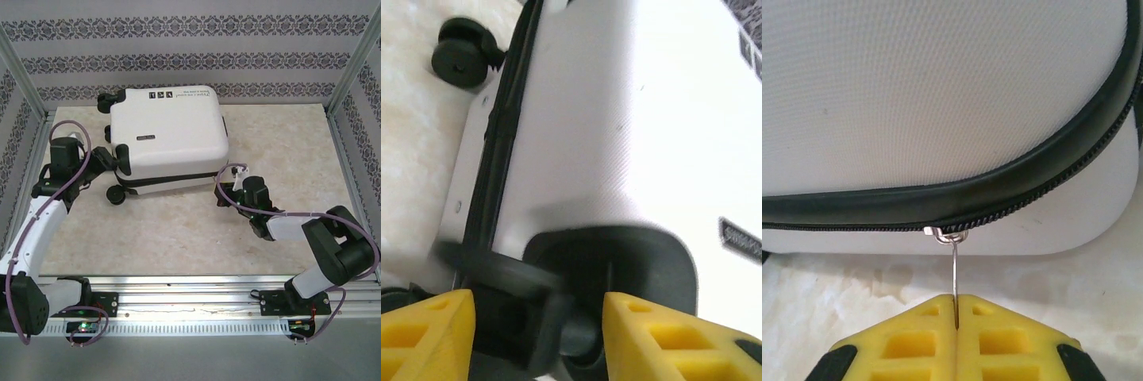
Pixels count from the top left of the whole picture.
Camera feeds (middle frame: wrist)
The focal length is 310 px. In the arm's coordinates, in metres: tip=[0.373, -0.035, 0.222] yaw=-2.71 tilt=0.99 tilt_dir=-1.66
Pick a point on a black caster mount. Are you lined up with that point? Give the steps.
Black caster mount: pixel (525, 294)
Spot straight below the gripper: (537, 307)
Offset right in the image ≈ -0.004 m
Offset up in the image ≈ 0.004 m
Image right, in the arm's axes = (cos(yaw), sin(yaw)) = (cos(-2.71), sin(-2.71)) = (-0.908, -0.418)
Image up, in the arm's axes = (-sin(yaw), cos(yaw)) = (0.418, -0.908)
Move = offset right × image right + offset up × image up = -0.004 × (-0.908, -0.418) + 0.004 × (0.418, -0.908) = (0.005, -0.002) m
Target = tip + move = (0.373, -0.035) + (0.005, -0.002) = (0.378, -0.037) m
Length of the move = √(0.005² + (-0.002)²) = 0.005 m
Lined up (within 0.02 m)? 0.005 < 0.02, so yes
